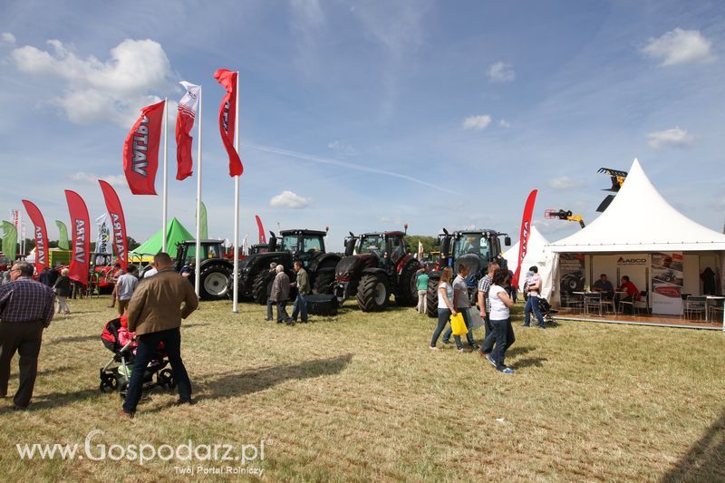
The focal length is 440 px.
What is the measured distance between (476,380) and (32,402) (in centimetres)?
465

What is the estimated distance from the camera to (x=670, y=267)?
36.9ft

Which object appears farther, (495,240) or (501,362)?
(495,240)

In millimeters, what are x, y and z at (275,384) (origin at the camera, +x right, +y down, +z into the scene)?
(-974, 1611, 4906)

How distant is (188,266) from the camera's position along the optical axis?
45.0 ft

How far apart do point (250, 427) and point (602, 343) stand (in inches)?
255

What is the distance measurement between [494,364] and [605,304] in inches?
297

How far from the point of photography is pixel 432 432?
11.9 feet

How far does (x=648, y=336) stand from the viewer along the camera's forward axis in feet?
27.9

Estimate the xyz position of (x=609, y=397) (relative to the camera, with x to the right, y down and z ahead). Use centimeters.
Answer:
(264, 167, 466)

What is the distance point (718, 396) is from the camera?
4723 millimetres

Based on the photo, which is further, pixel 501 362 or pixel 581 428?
pixel 501 362

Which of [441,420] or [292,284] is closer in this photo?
[441,420]

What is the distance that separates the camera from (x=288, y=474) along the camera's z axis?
2875 millimetres

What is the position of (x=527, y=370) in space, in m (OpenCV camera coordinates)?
(2.17, 1.69, 5.73)

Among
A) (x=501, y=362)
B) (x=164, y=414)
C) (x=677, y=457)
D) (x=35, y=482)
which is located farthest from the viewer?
(x=501, y=362)

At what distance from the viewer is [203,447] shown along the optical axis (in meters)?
3.29

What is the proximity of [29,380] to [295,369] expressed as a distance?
8.98 ft

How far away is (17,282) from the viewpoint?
4.14 m

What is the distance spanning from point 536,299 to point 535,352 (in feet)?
8.16

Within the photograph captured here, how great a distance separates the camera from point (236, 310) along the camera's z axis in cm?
1065

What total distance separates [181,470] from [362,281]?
26.0ft

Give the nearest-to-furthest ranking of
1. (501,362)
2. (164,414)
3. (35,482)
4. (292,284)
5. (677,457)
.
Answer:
1. (35,482)
2. (677,457)
3. (164,414)
4. (501,362)
5. (292,284)
